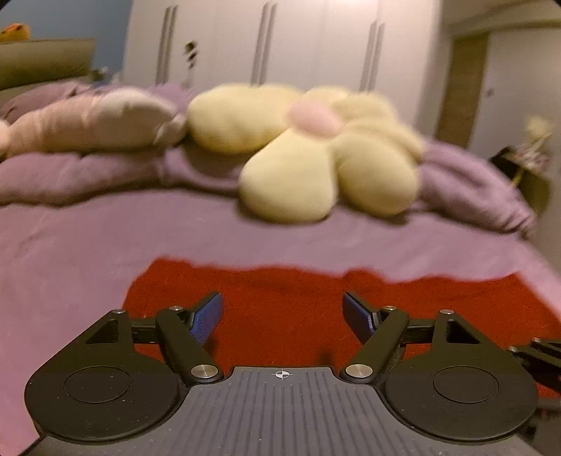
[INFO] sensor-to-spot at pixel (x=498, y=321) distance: 0.22m
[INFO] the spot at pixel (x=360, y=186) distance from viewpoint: 0.46m
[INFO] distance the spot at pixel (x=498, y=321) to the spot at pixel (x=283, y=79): 1.98m
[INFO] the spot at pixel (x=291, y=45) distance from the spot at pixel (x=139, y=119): 1.71m
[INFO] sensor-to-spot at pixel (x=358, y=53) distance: 1.57m
